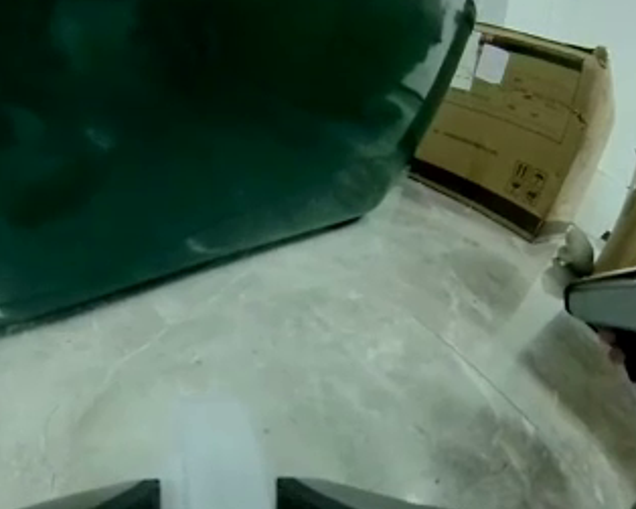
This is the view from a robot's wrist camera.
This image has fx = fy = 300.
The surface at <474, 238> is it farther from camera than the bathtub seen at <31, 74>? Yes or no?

yes

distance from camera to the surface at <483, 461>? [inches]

~7.5 inches

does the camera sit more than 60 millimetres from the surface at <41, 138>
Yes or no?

yes

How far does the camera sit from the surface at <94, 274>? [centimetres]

~18.1 centimetres

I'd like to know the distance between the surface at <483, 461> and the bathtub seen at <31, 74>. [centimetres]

~34.7 centimetres

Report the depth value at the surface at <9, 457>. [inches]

~3.3 inches

